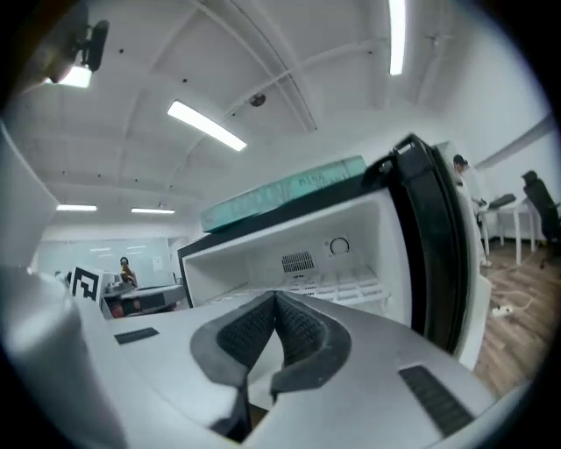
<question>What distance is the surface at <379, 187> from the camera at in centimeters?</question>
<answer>10.5 centimeters</answer>
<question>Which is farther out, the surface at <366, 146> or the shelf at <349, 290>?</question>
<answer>the surface at <366, 146></answer>
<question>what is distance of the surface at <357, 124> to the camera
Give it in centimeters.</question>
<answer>208.4 centimeters</answer>
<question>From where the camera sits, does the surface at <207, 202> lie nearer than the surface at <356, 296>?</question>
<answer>no</answer>
